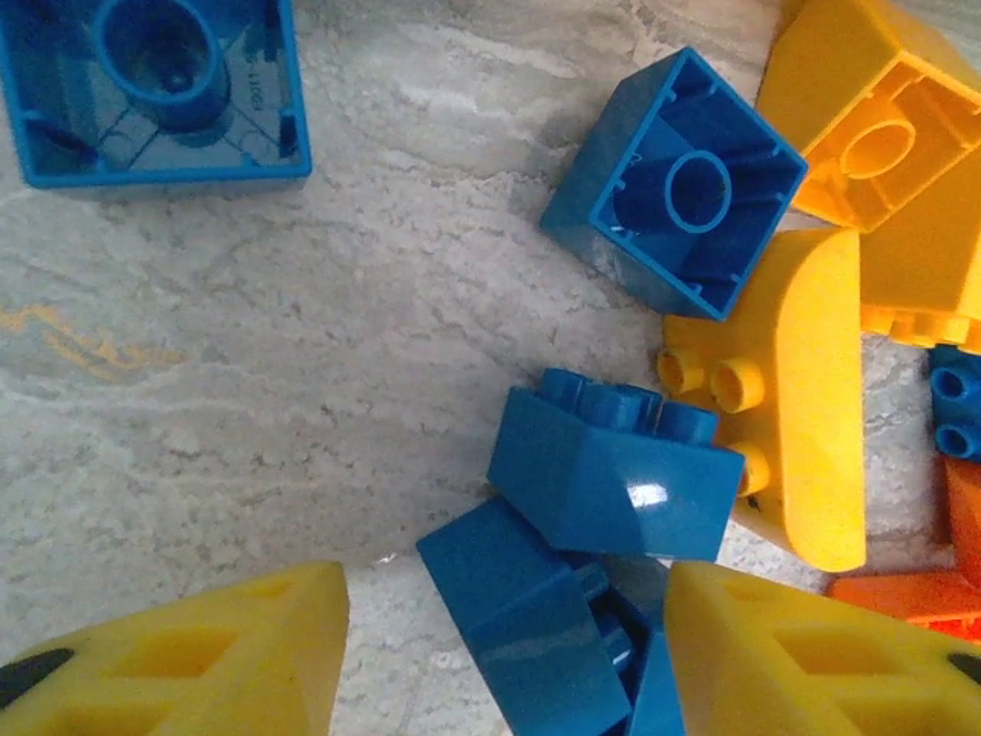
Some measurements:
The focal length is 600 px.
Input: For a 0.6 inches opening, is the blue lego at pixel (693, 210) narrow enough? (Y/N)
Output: N
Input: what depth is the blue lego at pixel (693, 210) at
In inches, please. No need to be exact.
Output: I'd estimate 4 inches.
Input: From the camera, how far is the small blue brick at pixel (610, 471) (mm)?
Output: Its depth is about 90 millimetres.
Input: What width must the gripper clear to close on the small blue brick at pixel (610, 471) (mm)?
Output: Something like 26 millimetres.
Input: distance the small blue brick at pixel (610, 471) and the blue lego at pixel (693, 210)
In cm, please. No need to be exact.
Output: Around 5 centimetres, point to point.
